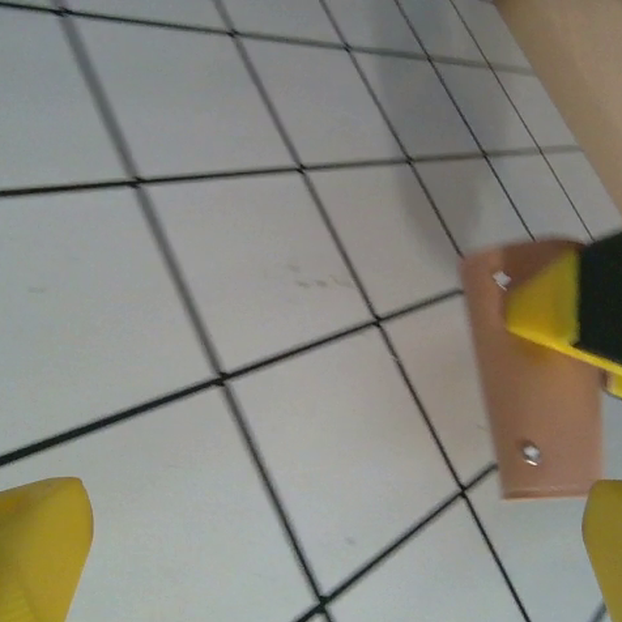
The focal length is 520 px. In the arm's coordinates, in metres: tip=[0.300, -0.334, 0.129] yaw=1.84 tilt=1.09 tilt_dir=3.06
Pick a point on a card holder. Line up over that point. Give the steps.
Card holder: pixel (546, 417)
Going straight down, the gripper lands at: (146, 554)
Gap right in the image ≈ 0.117 m
Gap up in the image ≈ 0.048 m
Image right, in the arm's axes = (cos(yaw), sin(yaw)) = (cos(1.84), sin(1.84)) = (-0.266, 0.964)
Image up, in the arm's axes = (-sin(yaw), cos(yaw)) = (-0.964, -0.266)
Move = gap right * image right + gap up * image up = 0.117 * (-0.266, 0.964) + 0.048 * (-0.964, -0.266) = (-0.077, 0.100) m
New position = tip + move = (0.300, -0.334) + (-0.077, 0.100) = (0.223, -0.234) m
Distance to move = sqrt((-0.077)^2 + 0.100^2) = 0.126 m
Lined up already (within 0.02 m)? 0.126 >= 0.02, so no
